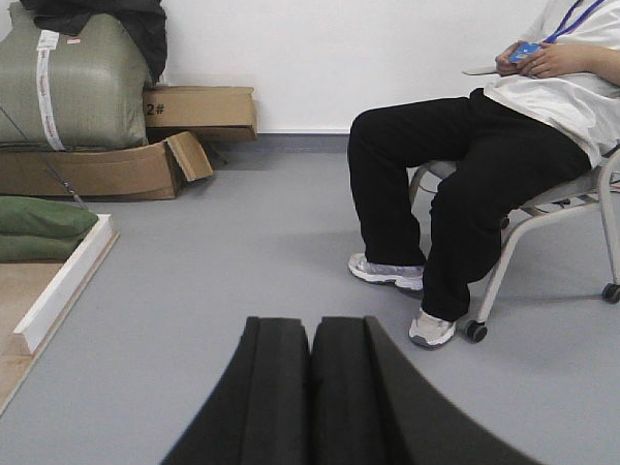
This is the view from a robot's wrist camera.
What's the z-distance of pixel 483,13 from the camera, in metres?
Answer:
Around 2.269 m.
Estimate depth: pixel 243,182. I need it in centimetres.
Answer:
About 235.6 cm from the camera.
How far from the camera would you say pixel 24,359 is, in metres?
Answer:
Pixel 24,359 sits about 1.359 m away.
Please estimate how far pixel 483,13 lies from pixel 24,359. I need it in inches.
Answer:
My estimate is 86.4 in.
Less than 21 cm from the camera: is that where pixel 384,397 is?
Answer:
yes
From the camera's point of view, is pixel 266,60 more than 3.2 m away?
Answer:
no
